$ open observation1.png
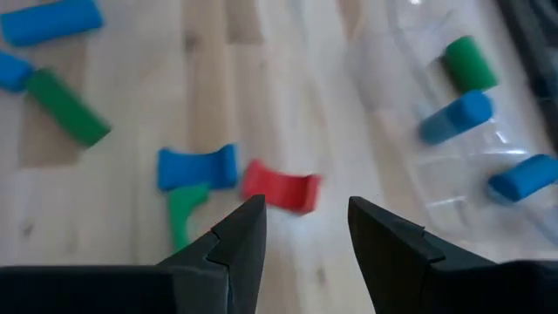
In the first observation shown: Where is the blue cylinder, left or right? right
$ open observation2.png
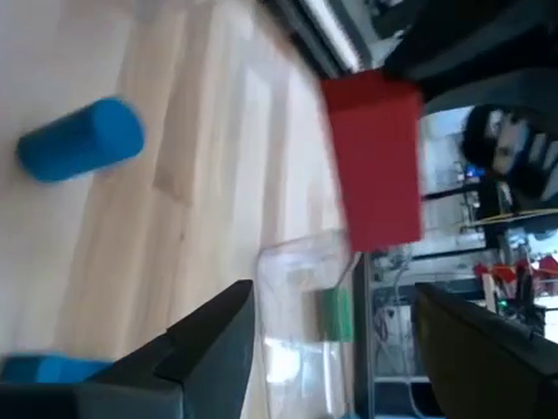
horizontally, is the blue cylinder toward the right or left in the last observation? left
